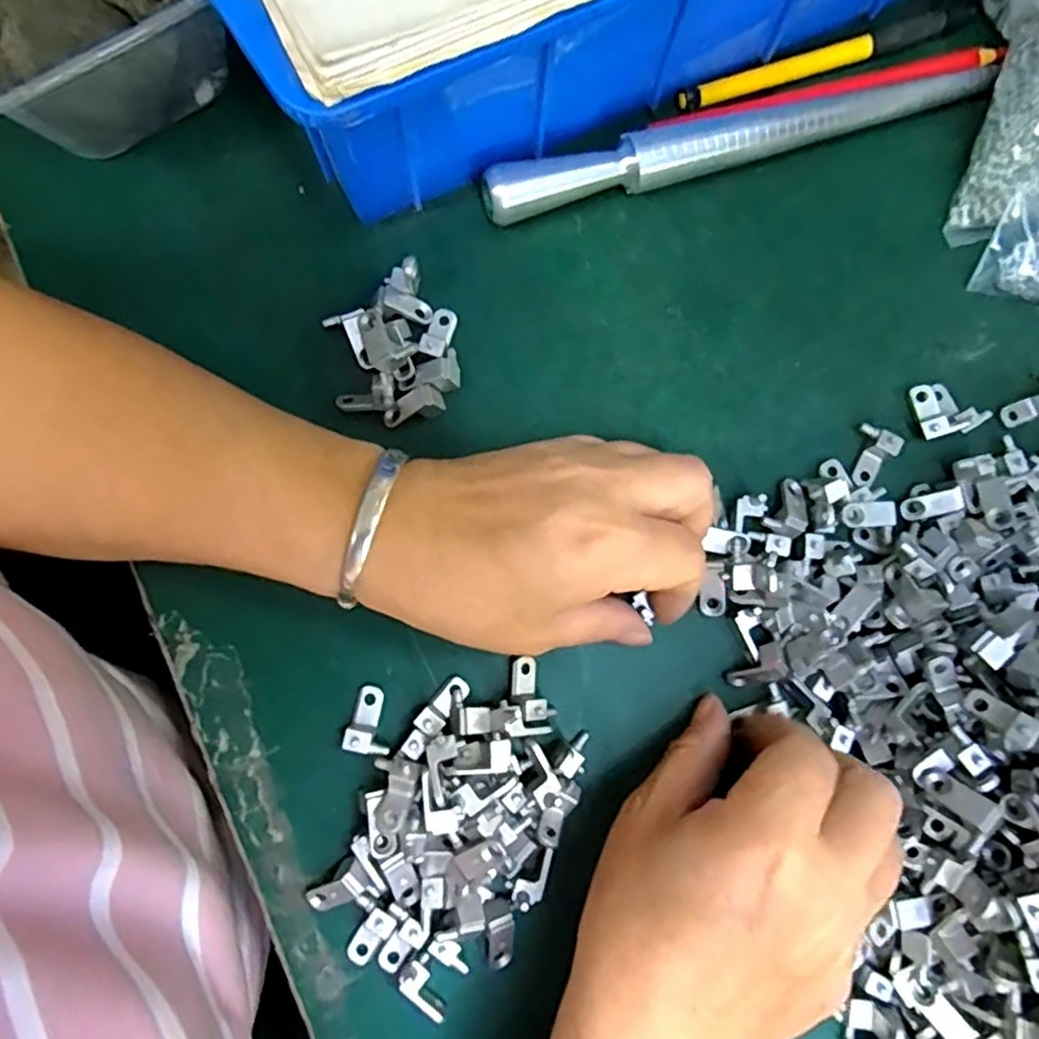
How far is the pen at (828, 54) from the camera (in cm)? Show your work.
Edge pixels: (677, 106), (946, 20)
Real size across the line of sight ≈ 12.3 cm
Size in pixels = √((946 - 677)² + (106 - 20)²) = 282 px
Focal length ≈ 690 px
Distance from the camera = focal length × real size / size in pixels = 690 × 12.3 / 282 = 30.1 cm
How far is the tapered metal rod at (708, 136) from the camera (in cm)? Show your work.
Edge pixels: (483, 200), (996, 75)
Real size across the line of sight ≈ 22.2 cm
Size in pixels = √((996 - 483)² + (200 - 75)²) = 528 px
Distance from the camera = focal length × real size / size in pixels = 690 × 22.2 / 528 = 29.0 cm
